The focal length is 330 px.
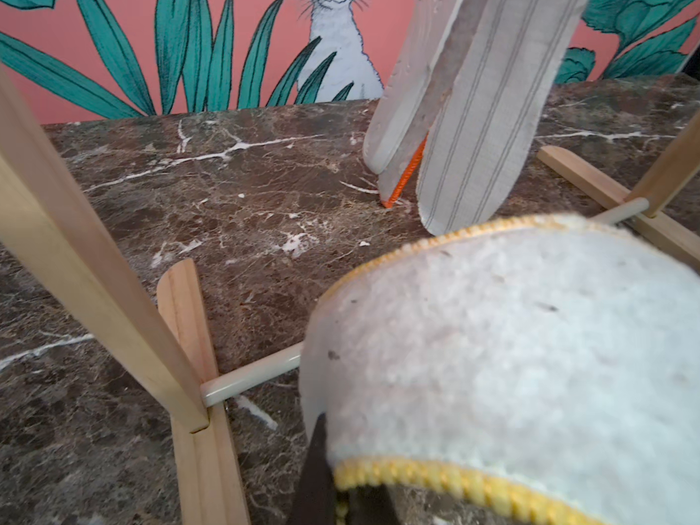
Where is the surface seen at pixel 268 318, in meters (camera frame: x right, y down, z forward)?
(-0.063, 0.039, 0.256)

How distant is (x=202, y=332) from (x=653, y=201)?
41.2 cm

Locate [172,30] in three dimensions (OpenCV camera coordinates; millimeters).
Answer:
(-218, -267, 385)

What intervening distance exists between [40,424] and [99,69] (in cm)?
39.2

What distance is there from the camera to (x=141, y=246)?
29.1 cm

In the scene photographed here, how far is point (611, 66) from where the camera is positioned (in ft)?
1.909

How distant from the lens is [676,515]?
2.01 inches

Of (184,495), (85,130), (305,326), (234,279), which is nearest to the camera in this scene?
(184,495)

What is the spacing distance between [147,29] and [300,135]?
0.710ft

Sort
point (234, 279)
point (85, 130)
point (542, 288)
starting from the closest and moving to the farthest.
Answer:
point (542, 288) → point (234, 279) → point (85, 130)

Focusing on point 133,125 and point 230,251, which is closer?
point 230,251

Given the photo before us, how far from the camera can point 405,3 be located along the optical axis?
0.433m

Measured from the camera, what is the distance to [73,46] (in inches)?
14.60

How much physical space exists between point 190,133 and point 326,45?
0.705ft

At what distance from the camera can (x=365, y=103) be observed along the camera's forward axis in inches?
18.19

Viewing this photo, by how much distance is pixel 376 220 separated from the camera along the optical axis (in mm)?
324

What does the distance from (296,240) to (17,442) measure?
218 millimetres

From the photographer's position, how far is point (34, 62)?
37.2cm

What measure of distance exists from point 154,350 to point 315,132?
337 mm

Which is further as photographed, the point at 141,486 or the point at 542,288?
the point at 141,486

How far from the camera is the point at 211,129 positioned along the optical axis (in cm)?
40.4

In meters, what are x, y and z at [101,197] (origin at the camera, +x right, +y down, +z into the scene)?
(-0.251, -0.062, 0.324)

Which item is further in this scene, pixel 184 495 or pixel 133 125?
pixel 133 125
